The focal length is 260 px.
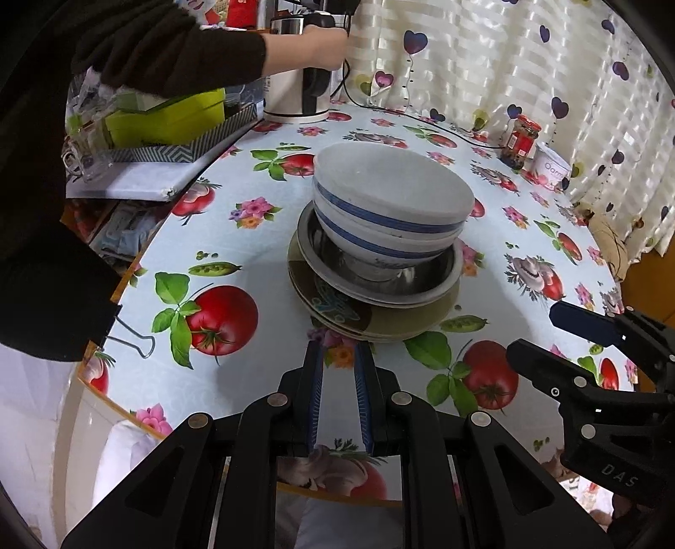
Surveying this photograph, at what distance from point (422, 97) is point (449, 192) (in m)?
0.558

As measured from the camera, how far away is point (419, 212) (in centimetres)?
12.2

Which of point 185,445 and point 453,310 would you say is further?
point 453,310

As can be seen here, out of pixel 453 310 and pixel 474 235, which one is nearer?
pixel 453 310

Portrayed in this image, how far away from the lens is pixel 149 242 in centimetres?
24.5

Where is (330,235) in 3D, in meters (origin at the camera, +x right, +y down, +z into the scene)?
(-0.003, -0.031, 0.161)

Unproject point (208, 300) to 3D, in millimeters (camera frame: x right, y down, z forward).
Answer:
(-115, 15, 214)

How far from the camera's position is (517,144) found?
1.383ft

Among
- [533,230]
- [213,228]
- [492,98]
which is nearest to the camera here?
[213,228]

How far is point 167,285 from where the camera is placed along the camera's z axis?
218mm

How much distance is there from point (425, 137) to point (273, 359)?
0.533m

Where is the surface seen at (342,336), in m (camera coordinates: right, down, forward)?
(0.006, 0.042, 0.207)

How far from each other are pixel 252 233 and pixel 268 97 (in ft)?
1.156

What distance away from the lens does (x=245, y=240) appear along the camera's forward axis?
256 millimetres

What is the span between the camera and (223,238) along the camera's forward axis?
10.08 inches

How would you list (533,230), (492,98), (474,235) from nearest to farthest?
(474,235), (533,230), (492,98)

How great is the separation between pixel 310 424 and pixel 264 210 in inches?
10.23

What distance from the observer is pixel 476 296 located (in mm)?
241

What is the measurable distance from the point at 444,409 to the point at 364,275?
0.417 feet

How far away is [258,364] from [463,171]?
0.450 metres

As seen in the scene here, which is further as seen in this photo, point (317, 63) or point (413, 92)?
point (413, 92)

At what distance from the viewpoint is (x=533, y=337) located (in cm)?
21.8

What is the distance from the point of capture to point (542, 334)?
220 mm
